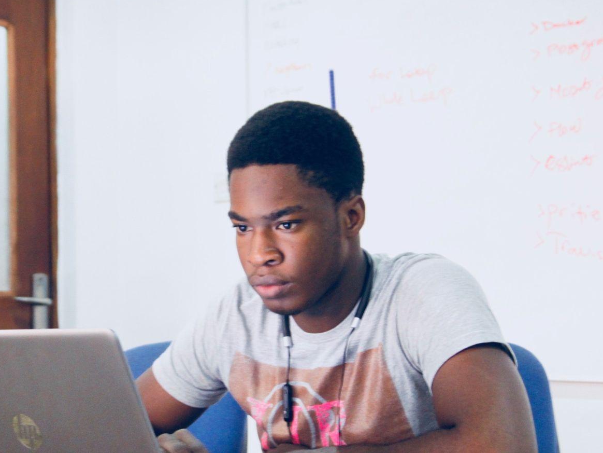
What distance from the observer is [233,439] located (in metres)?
1.71

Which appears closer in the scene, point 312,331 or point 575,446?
point 312,331

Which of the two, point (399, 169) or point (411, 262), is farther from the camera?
point (399, 169)

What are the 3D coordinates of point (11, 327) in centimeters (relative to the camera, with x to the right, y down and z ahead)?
(-92, 32, 306)

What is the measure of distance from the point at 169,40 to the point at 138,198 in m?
0.54

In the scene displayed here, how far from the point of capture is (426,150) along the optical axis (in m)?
2.71

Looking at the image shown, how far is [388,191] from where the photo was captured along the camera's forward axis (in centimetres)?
278

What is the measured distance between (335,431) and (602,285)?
1.20 meters

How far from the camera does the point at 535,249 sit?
98.7 inches

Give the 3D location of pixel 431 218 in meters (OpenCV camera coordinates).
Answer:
(0.35, -0.02, 2.69)

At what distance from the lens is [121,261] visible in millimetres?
3389

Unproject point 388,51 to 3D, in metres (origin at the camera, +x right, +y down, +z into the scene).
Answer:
(0.24, -0.49, 2.80)

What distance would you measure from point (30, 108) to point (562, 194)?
1.77 meters

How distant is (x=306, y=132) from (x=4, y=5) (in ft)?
7.03

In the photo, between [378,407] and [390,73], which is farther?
[390,73]

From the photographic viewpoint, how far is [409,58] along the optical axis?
2766 millimetres

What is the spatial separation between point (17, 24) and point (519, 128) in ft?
5.59

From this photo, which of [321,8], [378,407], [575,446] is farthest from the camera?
[321,8]

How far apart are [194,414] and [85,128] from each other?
6.29ft

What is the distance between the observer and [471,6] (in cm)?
266

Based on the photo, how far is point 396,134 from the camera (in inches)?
109

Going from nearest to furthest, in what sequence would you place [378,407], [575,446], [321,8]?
[378,407], [575,446], [321,8]

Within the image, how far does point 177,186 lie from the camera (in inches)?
127
